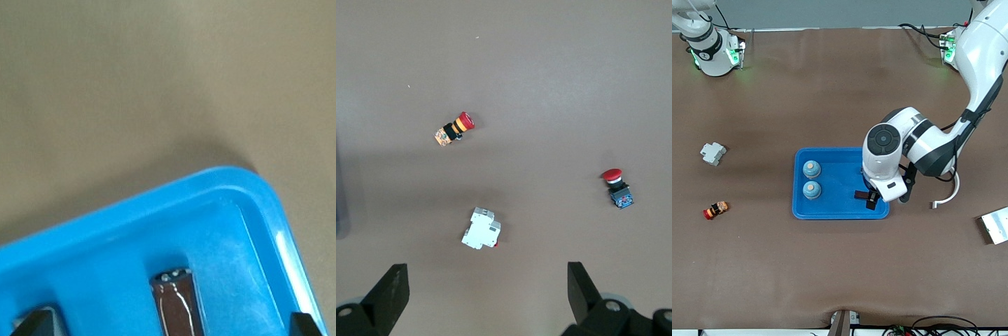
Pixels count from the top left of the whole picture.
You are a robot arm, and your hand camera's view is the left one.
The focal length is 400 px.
Would you say the end effector should go up or down, in its camera view, to point directly at the tray seen at <271, 230>? Reply in plain English.
In the wrist camera image, pointing straight at the tray seen at <271, 230> requires the gripper to move up.
left or right of the gripper, the tray seen at <271, 230>? Reply in plain English.
Measured against the claw, the tray seen at <271, 230> lies right.
Along the approach direction, how far is the tray seen at <271, 230> past the fingertips, in mm? Reply in plain English.
Along the tool axis, the tray seen at <271, 230> sits beyond the tool tip by 84 mm.
